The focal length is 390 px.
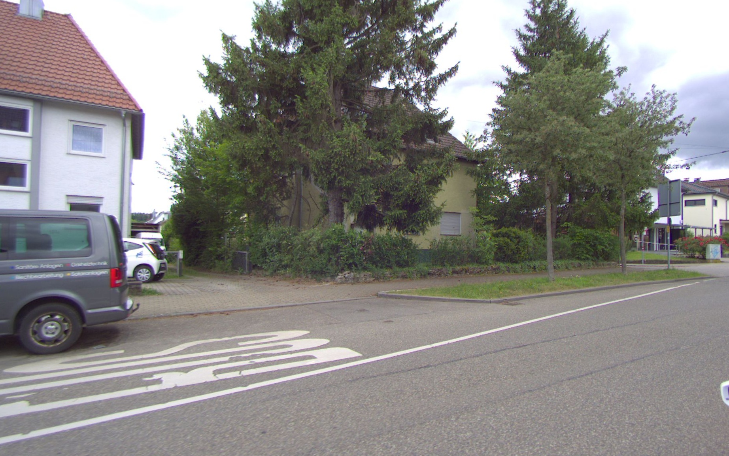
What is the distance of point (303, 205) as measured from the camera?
20.2m

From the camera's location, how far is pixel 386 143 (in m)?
13.8

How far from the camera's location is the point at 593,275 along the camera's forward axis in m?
13.7

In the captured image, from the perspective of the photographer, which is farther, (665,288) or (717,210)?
(717,210)

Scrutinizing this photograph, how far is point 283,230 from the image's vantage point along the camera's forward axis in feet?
49.3

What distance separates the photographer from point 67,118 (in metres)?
14.9

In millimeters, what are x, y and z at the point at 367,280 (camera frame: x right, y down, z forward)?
(111, 1598, 12436)

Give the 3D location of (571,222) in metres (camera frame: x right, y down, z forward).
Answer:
(10.42, -0.25, 19.63)

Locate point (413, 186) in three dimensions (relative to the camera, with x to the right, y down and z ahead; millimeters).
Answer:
(1588, -1302, 12702)

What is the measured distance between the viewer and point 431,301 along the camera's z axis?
9.54 metres

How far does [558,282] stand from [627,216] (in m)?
12.4

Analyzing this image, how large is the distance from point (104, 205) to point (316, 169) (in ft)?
30.7

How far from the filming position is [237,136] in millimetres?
13360

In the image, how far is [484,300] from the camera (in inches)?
378

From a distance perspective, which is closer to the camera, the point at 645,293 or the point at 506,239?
the point at 645,293

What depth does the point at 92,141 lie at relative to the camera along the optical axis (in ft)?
50.4

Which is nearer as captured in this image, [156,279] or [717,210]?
[156,279]

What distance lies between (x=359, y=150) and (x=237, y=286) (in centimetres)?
530

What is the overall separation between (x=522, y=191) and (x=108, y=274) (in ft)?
58.3

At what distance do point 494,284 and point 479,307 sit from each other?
3019mm

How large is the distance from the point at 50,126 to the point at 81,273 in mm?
12588

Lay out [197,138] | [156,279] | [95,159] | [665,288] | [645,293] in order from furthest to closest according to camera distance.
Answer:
[197,138] > [95,159] > [156,279] > [665,288] > [645,293]

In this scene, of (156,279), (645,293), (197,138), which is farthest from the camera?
(197,138)
